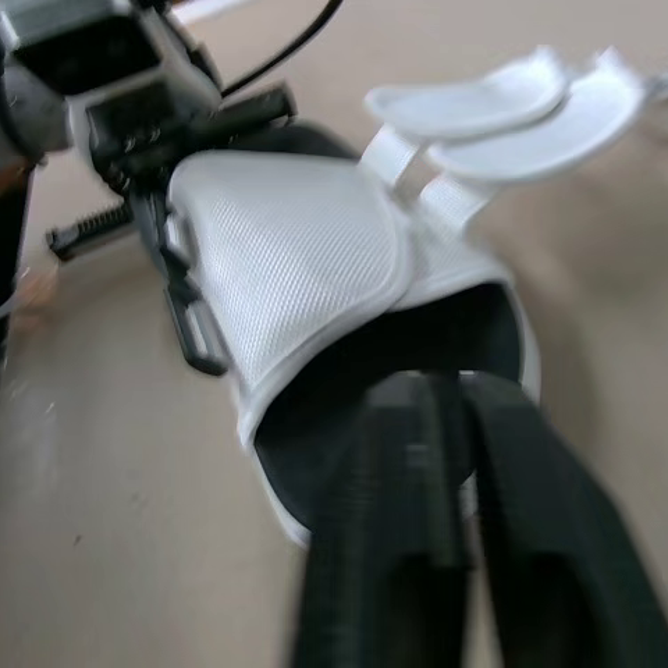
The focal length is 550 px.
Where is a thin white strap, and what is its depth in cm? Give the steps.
Location: (390, 152)
Endpoints: (375, 174), (402, 135)
Size in pixels = sqrt((402 - 375)^2 + (174 - 135)^2) = 47 px
Actual size: about 1.6 cm
Distance = focal length * actual size / size in pixels = 550 * 1.6 / 47 = 18.7 cm
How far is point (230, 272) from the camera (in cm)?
16.5
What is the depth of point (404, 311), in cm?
16.7
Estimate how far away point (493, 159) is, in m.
0.174
